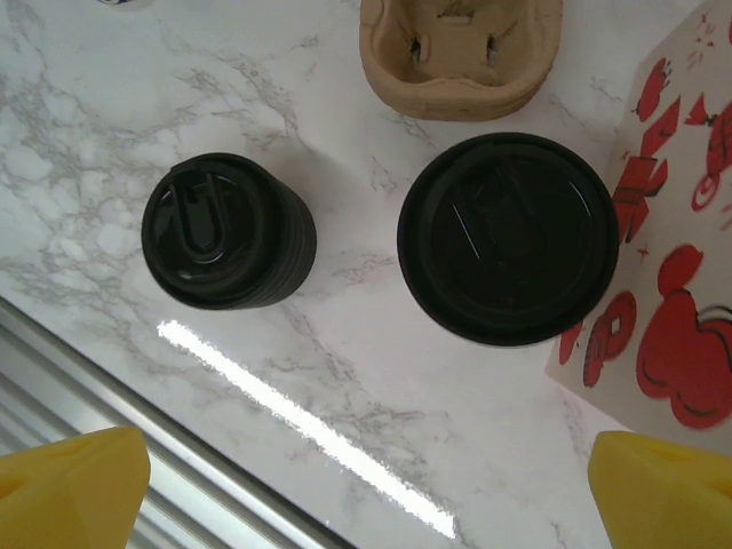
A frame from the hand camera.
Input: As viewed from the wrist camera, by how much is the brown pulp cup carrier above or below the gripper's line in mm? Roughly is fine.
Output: 79 mm up
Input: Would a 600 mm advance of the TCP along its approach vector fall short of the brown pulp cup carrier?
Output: No
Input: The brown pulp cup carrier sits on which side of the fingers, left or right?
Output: Right
